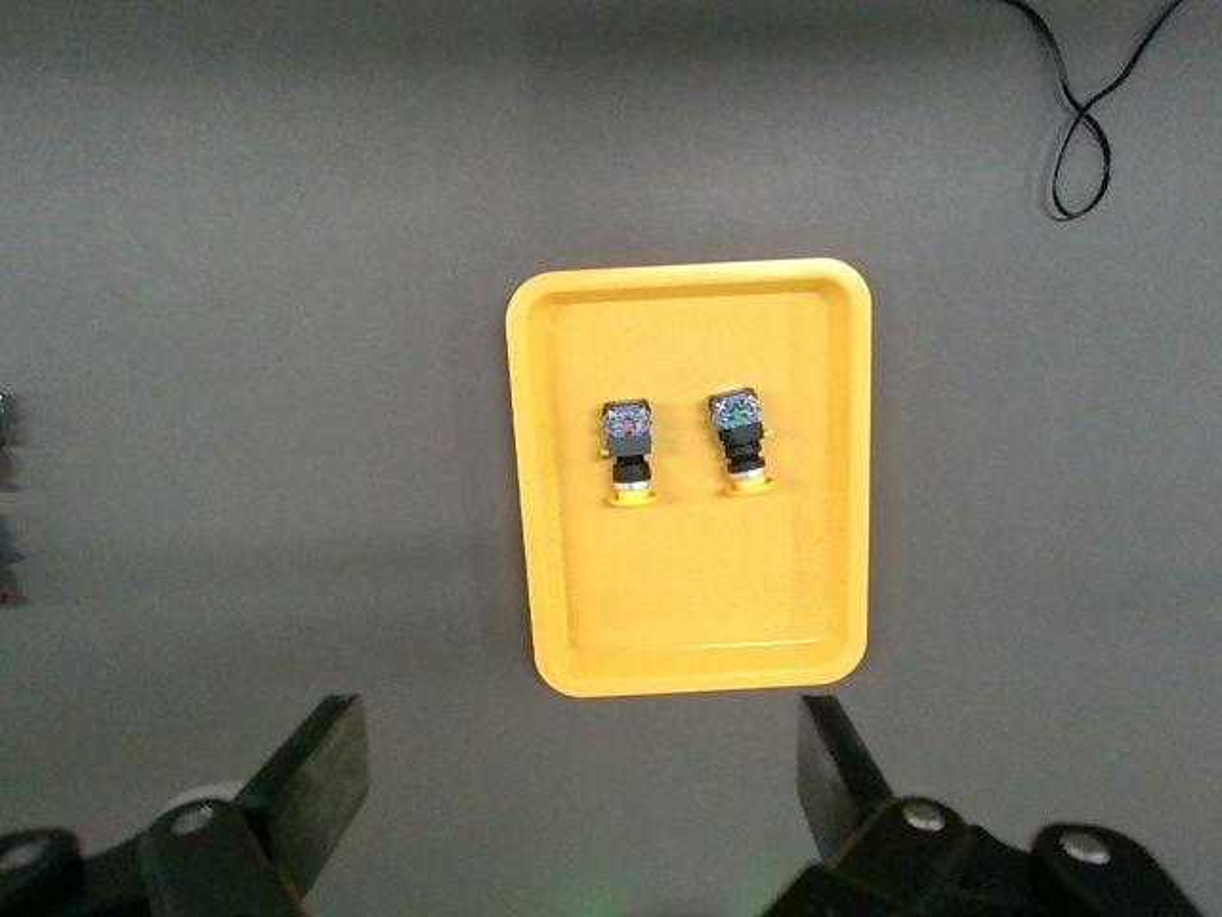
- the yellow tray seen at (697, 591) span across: 26.5 centimetres.
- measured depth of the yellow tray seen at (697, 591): 61.0 centimetres.
